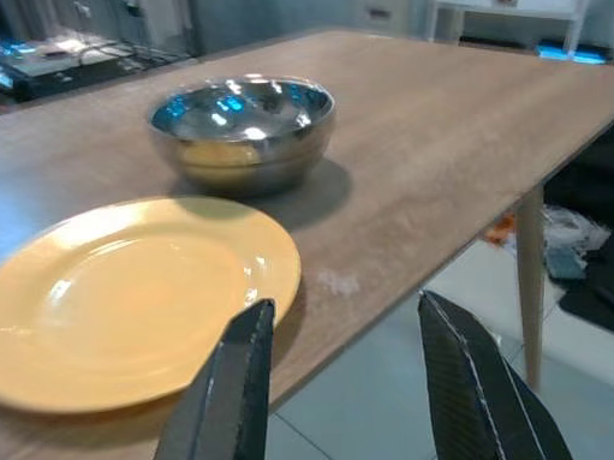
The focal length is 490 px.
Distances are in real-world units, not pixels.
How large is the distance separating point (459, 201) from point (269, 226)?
0.533 feet

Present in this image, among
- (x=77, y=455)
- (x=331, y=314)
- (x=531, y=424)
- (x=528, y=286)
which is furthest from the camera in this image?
(x=528, y=286)

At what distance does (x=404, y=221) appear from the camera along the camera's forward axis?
380 millimetres

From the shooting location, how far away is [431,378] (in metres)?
0.093

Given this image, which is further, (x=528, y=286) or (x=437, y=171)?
(x=528, y=286)

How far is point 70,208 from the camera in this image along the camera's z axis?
1.393ft

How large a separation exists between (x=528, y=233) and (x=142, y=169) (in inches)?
23.61

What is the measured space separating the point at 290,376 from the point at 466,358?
0.609 feet

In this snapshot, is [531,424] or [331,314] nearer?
[531,424]

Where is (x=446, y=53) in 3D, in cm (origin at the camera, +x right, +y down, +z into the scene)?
(23.9, -30.2, 85.0)

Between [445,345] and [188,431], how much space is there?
1.84 inches

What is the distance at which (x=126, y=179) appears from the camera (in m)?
0.463

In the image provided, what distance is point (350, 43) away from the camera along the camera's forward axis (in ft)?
3.110

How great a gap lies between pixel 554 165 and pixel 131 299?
1.263 ft

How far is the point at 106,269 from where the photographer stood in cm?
33.8

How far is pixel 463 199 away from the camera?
0.407m

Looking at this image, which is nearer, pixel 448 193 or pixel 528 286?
pixel 448 193

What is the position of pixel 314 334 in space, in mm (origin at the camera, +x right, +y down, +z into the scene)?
(4, 60, 281)

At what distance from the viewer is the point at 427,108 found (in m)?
0.600

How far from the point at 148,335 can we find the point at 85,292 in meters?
0.068

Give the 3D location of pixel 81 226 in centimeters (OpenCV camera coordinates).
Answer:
(-16.9, -0.3, 36.7)

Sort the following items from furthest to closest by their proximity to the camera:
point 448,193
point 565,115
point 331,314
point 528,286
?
point 528,286, point 565,115, point 448,193, point 331,314

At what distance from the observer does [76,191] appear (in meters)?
0.451
